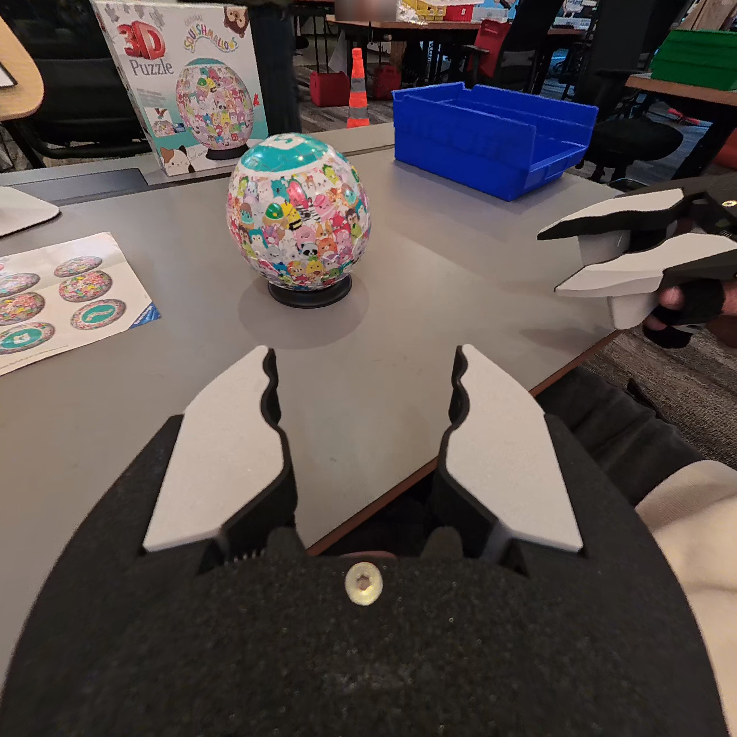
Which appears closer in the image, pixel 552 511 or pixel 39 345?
pixel 552 511

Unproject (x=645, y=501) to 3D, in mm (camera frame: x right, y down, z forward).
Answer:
(264, 127, 295)

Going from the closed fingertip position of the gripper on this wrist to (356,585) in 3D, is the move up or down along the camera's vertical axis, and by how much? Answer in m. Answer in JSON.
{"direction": "down", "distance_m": 0.046}

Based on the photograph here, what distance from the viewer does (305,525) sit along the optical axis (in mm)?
185

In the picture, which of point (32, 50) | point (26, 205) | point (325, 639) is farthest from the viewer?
point (32, 50)

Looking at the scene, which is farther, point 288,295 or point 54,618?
point 288,295

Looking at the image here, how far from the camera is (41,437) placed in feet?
0.70

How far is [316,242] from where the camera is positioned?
0.804 ft

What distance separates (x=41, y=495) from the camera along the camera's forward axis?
19.0 centimetres

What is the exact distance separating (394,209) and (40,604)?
518 millimetres

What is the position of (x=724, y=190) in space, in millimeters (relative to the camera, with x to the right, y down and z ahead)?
(238, -119, 207)

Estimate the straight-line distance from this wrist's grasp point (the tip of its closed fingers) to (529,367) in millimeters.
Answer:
193

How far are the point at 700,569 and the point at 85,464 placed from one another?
0.43 meters

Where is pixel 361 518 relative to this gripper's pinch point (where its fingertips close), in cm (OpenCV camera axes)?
(-0.3, 10.3, 4.9)

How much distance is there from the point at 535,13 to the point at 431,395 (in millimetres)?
3192

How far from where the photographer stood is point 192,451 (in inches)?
3.02

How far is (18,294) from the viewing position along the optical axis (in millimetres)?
309

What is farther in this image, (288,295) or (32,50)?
(32,50)

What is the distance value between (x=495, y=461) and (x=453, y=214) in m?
0.48

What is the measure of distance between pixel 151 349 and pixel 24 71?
37.3cm

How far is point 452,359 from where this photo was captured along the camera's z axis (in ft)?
0.91

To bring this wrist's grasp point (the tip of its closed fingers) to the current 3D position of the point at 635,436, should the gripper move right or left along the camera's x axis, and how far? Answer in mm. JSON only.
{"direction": "right", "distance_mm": 295}

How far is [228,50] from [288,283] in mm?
470

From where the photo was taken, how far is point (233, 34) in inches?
18.19

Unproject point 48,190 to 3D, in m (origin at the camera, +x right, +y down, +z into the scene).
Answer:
(-0.484, -0.269, 0.468)

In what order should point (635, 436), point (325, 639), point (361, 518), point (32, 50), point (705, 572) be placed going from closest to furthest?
1. point (325, 639)
2. point (361, 518)
3. point (705, 572)
4. point (635, 436)
5. point (32, 50)

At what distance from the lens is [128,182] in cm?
50.2
